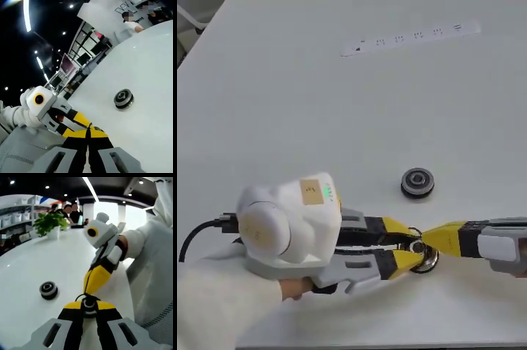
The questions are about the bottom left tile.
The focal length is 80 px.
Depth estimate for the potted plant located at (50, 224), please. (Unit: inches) 22.7 inches
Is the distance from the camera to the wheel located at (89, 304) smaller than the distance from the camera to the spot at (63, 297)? yes
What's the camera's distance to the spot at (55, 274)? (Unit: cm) 21.9 centimetres
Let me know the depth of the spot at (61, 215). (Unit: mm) 627 millimetres
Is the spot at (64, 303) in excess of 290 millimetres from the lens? no
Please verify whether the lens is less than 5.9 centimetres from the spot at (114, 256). no
